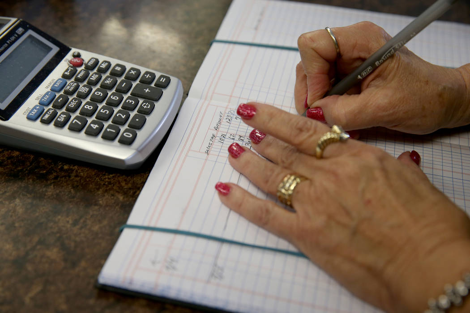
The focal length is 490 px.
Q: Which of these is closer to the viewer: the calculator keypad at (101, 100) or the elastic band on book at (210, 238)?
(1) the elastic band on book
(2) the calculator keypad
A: (1) the elastic band on book
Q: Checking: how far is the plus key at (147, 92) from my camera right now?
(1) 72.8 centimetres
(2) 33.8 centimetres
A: (2) 33.8 centimetres
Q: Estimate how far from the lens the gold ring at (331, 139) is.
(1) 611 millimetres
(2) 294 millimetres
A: (2) 294 millimetres
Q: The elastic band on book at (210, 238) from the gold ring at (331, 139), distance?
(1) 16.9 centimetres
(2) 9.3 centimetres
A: (2) 9.3 centimetres
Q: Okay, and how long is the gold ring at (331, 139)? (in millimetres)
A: 20 millimetres
